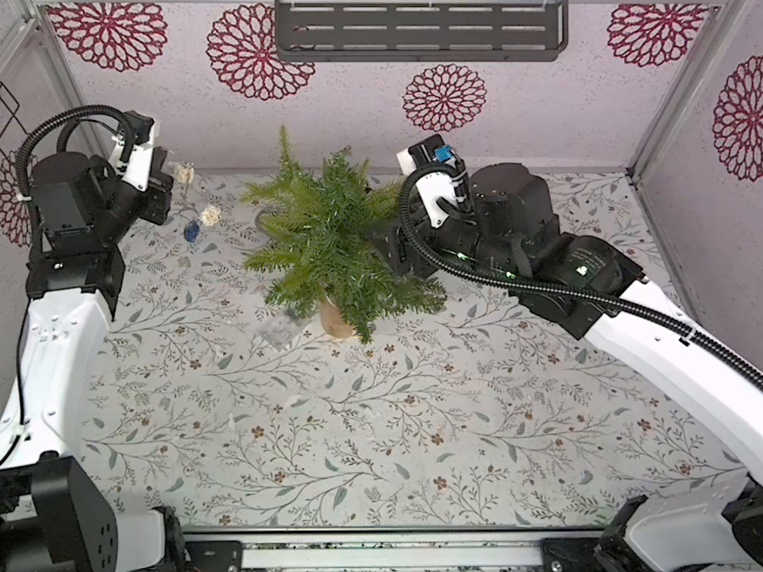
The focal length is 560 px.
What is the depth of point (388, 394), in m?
0.924
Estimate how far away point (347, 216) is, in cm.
76.6
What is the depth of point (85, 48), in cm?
104.7
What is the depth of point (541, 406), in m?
0.908
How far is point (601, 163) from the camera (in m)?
1.267
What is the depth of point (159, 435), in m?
0.877
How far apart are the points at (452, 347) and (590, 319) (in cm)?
51.2
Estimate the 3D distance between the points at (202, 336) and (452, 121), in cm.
66.7
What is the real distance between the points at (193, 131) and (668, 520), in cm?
103.0
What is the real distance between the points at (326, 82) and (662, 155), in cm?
73.6
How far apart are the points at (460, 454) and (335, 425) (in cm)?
19.6
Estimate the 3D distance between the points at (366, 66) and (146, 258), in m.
0.567
